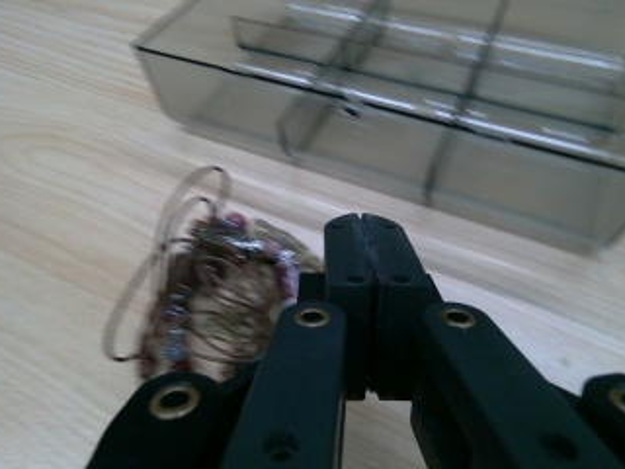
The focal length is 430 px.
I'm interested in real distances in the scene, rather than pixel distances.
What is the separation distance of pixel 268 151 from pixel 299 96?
46mm

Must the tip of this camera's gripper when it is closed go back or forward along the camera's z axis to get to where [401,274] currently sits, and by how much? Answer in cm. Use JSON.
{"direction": "back", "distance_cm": 3.2}

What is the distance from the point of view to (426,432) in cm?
7.0

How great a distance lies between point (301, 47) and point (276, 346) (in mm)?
206

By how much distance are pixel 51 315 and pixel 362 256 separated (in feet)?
0.404

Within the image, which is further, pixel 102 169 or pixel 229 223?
pixel 102 169

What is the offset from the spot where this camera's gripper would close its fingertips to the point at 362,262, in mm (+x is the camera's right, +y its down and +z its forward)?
(-2, -1, -28)

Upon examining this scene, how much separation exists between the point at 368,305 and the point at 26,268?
147mm

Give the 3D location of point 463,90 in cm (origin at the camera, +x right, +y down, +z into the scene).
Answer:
(7.3, -6.9, 20.2)

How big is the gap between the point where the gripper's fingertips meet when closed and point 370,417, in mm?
49

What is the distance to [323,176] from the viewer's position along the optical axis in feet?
0.585

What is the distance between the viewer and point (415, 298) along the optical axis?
0.077 meters

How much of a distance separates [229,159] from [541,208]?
12.6 centimetres

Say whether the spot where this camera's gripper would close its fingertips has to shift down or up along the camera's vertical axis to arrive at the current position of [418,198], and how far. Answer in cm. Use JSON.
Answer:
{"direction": "up", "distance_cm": 2.1}

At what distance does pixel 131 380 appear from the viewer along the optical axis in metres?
0.136

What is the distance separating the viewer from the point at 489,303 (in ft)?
0.459

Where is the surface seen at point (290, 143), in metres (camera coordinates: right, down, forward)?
(-0.009, -0.037, 0.172)

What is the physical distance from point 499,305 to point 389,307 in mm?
79

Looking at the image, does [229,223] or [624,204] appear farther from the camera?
[229,223]

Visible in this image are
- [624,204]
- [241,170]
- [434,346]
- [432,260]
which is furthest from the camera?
[241,170]

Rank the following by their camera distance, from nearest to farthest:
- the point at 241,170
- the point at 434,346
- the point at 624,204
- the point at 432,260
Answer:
the point at 434,346
the point at 624,204
the point at 432,260
the point at 241,170

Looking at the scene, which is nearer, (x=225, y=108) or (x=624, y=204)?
(x=624, y=204)

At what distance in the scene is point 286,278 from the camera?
0.145 metres

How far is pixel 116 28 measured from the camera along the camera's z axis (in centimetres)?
26.2

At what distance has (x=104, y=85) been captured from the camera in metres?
0.228

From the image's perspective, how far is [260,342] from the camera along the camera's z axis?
0.136 m

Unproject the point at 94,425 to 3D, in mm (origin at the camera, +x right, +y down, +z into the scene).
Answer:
(-65, 57, 128)
